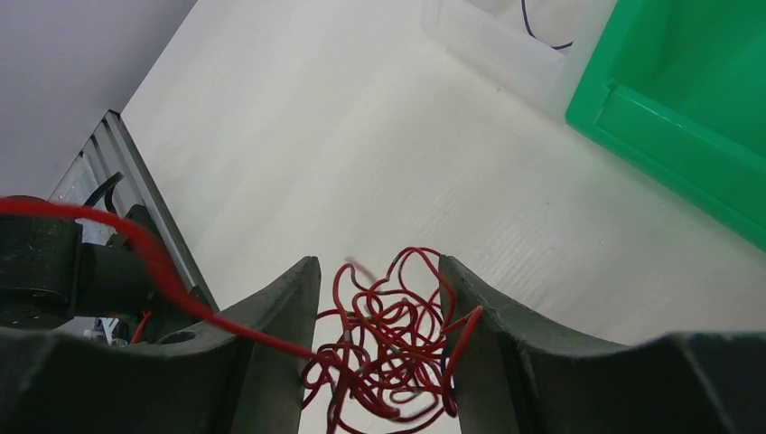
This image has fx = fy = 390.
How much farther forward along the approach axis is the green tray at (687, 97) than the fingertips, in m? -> roughly 0.091 metres
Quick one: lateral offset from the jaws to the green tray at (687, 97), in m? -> right by 0.158 metres
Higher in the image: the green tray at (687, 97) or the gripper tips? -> the green tray at (687, 97)
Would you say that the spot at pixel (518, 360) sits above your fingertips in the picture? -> no
